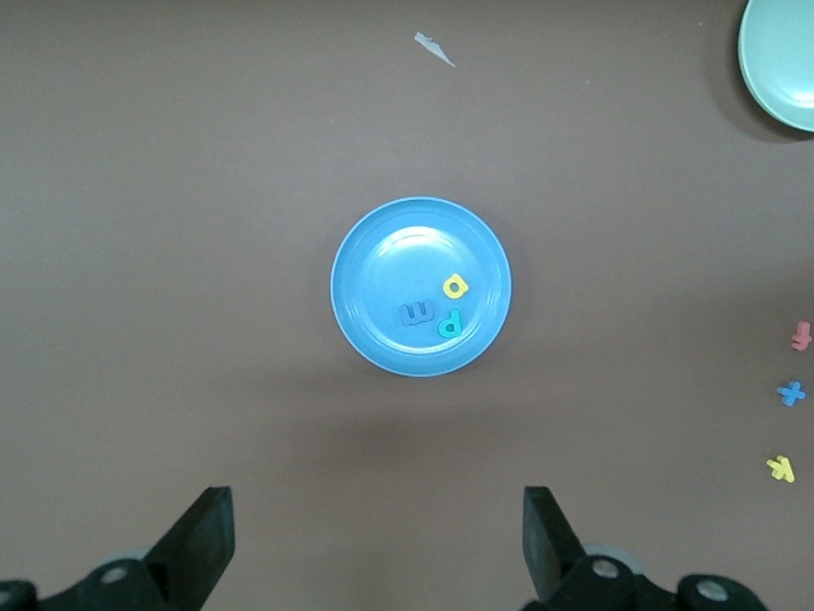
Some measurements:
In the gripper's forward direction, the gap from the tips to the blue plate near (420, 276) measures 16 inches.
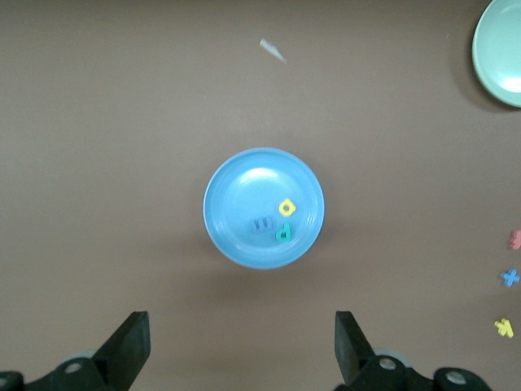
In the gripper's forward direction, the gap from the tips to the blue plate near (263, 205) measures 15 inches.
